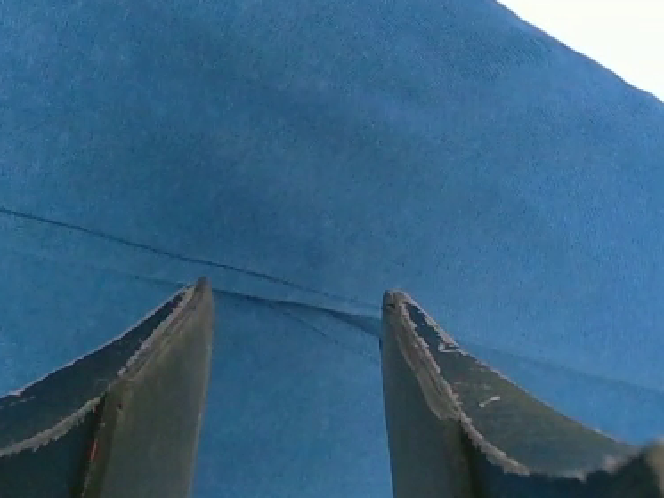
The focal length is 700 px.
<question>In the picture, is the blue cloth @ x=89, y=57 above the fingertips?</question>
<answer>Yes.</answer>
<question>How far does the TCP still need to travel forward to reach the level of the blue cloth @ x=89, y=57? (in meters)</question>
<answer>Something like 0.059 m.</answer>
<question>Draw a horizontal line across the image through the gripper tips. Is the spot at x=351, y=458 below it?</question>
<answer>Yes.</answer>
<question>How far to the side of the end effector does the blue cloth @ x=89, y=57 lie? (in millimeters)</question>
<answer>About 53 mm to the left.</answer>
